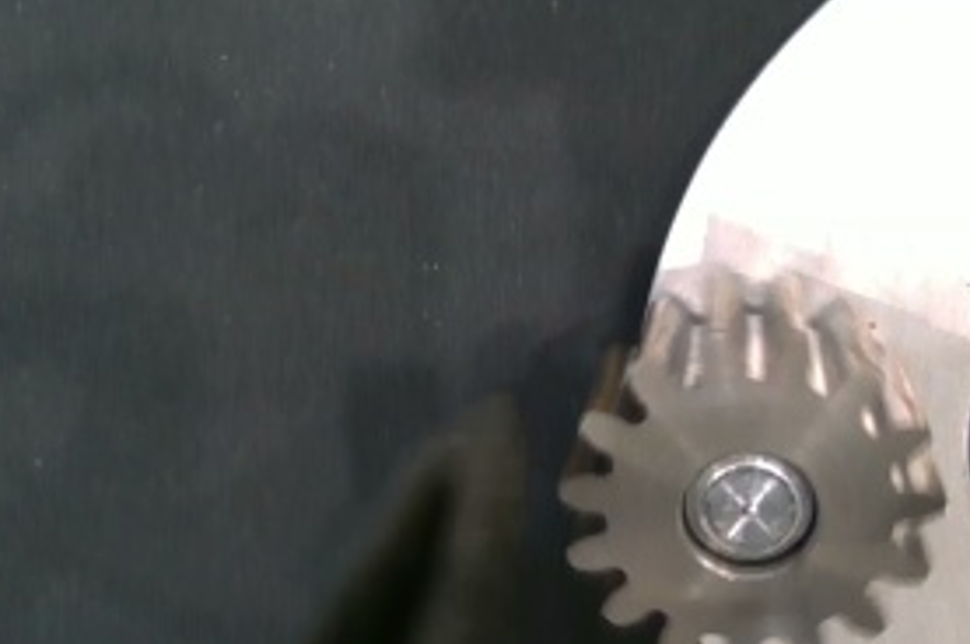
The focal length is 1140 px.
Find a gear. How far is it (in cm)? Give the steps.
Position in the image: (754, 509)
Opposite edges: (629, 404), (918, 576)
Apparent span = √((918 − 629)² + (576 − 404)²) = 336 px
True span ≈ 3.6 cm
Depth = focal length × true span / apparent span = 1140 × 3.6 / 336 = 12.2 cm
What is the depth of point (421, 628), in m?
0.092
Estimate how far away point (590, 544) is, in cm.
12.3
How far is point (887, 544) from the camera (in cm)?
12.0
